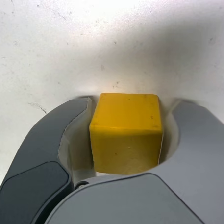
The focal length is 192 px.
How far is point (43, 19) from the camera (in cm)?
11.9
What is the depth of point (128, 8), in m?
0.106
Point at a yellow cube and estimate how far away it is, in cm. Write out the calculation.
Position in the image: (126, 134)
Edge pixels: (89, 134), (162, 134)
Apparent span = 162 − 89 = 73 px
Real span ≈ 3.9 cm
Depth = focal length × real span / apparent span = 192 × 3.9 / 73 = 10.3 cm
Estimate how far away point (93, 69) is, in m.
0.131
